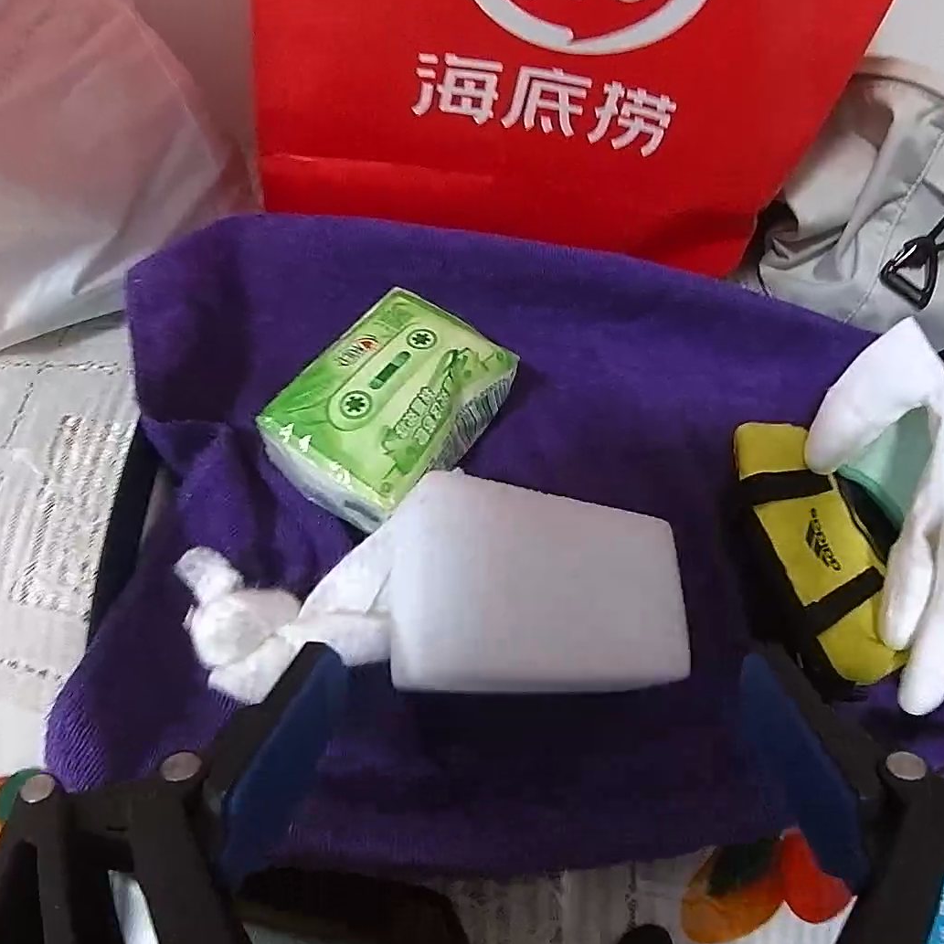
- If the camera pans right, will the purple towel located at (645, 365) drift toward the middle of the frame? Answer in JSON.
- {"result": "yes"}
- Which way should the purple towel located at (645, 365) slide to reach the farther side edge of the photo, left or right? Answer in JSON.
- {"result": "left"}
